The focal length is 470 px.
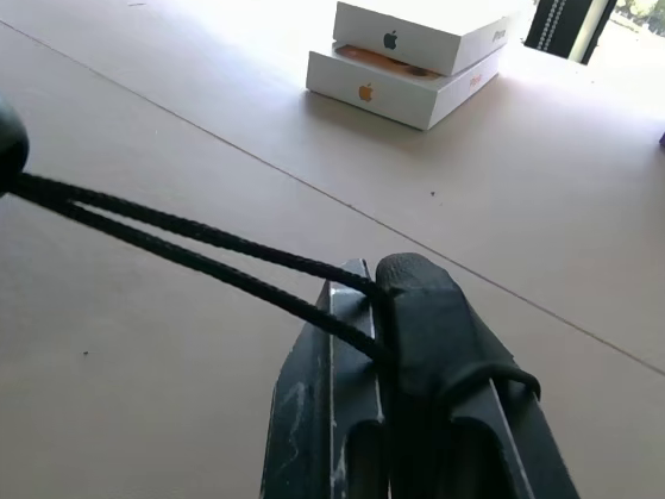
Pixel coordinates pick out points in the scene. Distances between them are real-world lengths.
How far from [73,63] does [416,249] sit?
26.5cm

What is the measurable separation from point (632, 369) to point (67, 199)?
0.184 metres

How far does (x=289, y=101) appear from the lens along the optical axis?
0.306 metres

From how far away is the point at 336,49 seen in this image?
32.3cm

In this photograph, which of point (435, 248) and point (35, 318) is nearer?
point (35, 318)

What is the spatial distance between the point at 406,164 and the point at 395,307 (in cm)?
20.1

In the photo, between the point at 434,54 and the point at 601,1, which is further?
the point at 601,1

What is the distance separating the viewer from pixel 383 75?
30.2 cm

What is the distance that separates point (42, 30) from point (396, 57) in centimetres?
26.8

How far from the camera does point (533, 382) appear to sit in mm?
64

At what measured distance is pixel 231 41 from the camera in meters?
0.381

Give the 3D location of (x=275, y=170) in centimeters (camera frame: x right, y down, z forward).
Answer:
(-2.9, -4.0, 23.7)

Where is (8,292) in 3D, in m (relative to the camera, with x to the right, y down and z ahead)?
(-0.109, 0.014, 0.158)

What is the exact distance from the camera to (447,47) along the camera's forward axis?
0.980ft

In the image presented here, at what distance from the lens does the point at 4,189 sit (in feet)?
0.206

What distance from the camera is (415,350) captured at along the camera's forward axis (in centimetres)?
6.6

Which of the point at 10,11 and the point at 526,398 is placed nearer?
the point at 526,398
